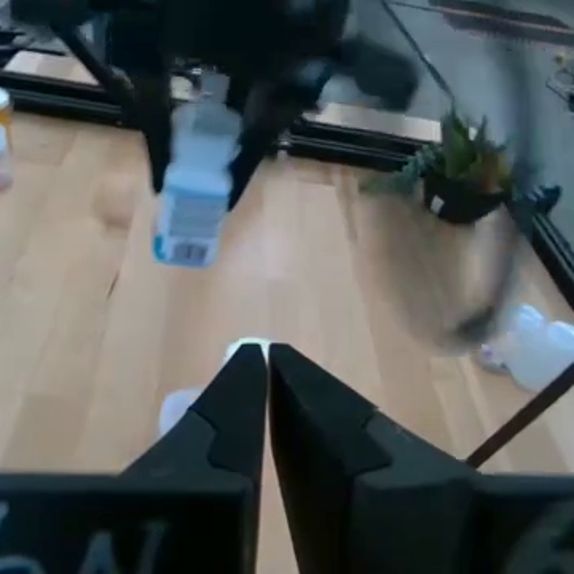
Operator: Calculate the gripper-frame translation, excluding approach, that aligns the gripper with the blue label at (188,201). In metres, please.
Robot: left by 0.023, up by 0.000
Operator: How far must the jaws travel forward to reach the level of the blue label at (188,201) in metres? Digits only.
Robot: 0.175
